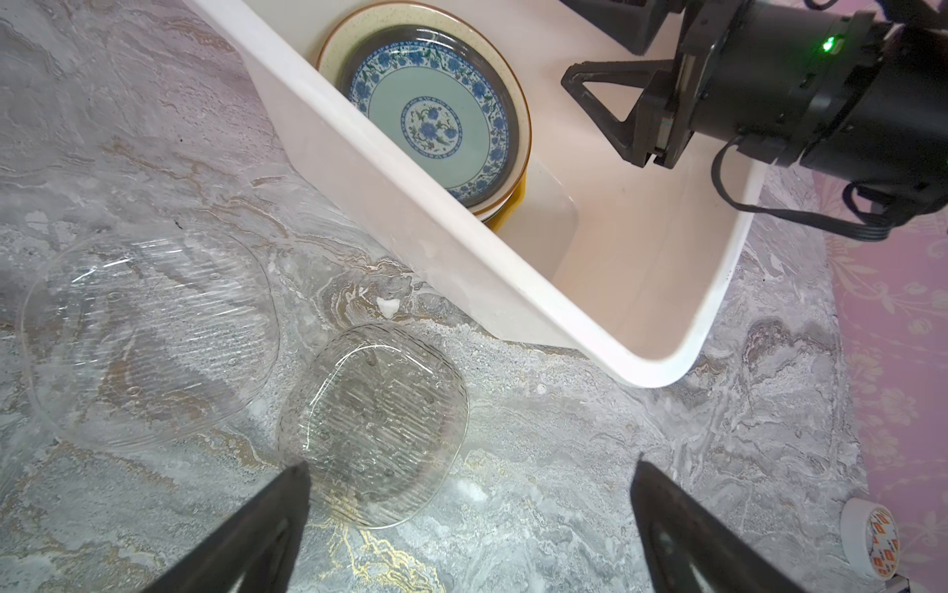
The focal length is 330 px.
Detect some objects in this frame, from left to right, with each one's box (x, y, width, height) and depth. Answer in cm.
1. clear glass plate: [20, 223, 259, 228]; 24.6 cm
2. clear glass plate: [277, 324, 191, 205]; 29.4 cm
3. blue floral plate: [338, 25, 181, 182]; 29.5 cm

